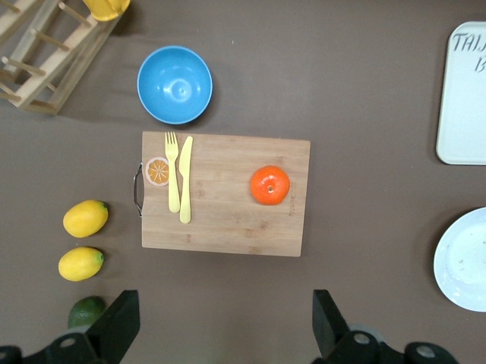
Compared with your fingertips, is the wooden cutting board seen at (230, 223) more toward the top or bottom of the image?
top
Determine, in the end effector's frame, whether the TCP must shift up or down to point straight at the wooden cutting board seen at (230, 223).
down
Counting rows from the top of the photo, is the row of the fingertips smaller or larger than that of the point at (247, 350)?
smaller
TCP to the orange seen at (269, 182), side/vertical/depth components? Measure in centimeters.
right: 5.2 cm; up: 3.5 cm; forward: 36.9 cm
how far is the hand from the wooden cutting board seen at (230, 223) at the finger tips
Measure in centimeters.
43.6 cm
